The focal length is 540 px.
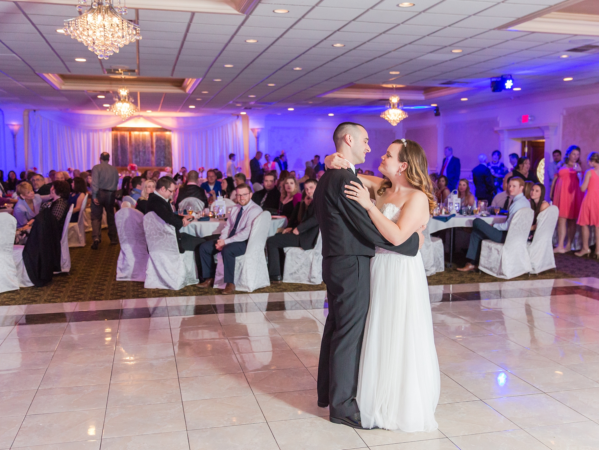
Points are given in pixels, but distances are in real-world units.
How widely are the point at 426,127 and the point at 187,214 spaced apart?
1202 cm

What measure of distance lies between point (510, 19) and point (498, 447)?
4748 millimetres

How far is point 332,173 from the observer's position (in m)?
2.62

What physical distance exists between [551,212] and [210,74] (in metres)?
5.93

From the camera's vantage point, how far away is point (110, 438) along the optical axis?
2.65m

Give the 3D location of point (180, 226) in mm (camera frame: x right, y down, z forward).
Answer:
(-1294, 12, 5917)

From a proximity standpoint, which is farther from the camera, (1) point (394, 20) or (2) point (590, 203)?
(2) point (590, 203)

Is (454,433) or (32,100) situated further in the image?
(32,100)

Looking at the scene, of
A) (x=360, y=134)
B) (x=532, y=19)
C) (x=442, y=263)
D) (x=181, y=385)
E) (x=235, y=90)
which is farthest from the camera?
(x=235, y=90)

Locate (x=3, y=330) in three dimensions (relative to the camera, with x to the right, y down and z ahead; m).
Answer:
(-2.42, 0.86, 4.46)

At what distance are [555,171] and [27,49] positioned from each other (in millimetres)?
9413

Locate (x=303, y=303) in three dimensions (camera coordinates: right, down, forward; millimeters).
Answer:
(39, 768, 5324)

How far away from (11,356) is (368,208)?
288 cm

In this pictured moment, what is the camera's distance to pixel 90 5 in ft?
17.0

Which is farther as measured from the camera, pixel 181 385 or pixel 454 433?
pixel 181 385

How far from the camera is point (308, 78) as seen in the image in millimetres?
9866

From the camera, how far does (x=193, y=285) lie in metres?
6.22

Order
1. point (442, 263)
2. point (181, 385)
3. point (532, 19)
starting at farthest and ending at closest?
point (442, 263) → point (532, 19) → point (181, 385)

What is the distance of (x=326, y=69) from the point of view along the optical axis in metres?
8.92

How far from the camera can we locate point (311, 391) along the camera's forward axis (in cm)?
323

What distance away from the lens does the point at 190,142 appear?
58.5ft

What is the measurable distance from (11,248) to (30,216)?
50.8 inches

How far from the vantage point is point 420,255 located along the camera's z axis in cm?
271
